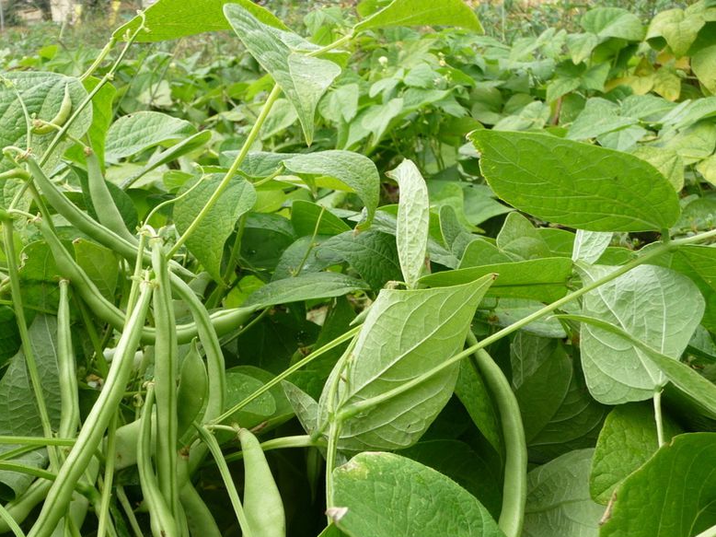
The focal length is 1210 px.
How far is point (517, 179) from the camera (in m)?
0.448
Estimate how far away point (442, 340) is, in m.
0.445
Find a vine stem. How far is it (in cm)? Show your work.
Pixel: (230, 170)
Opposite edges: (169, 259), (281, 89)
Apparent span = √((281 − 169)² + (259 − 89)²) = 204 px
Real span ≈ 8.5 cm
Distance = focal length × real span ÷ apparent span = 1210 × 8.5 ÷ 204 = 50.4 cm
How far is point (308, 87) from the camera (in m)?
0.452
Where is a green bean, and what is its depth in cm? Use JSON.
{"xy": [78, 450], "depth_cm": 43.6}
